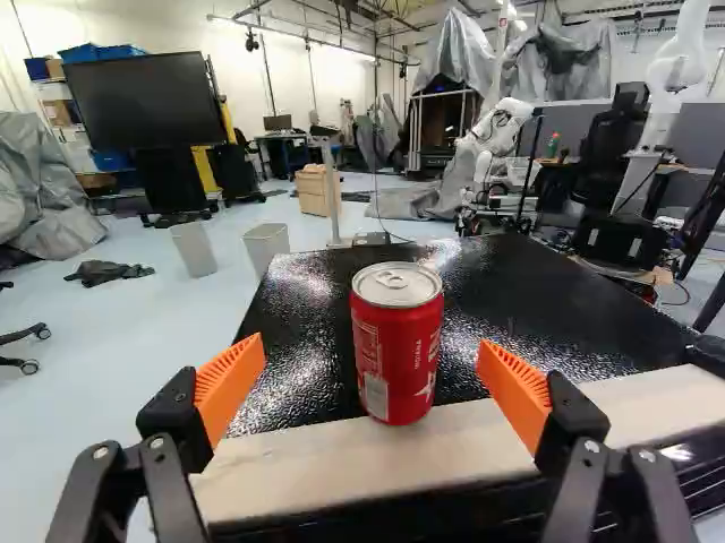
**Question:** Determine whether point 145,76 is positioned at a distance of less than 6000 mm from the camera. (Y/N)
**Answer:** Y

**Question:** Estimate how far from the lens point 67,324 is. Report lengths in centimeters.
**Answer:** 172.4 cm

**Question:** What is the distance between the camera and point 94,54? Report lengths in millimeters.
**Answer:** 3055 mm

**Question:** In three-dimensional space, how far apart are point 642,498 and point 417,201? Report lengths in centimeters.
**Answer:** 360.6 cm

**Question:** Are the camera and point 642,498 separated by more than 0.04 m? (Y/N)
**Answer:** Y

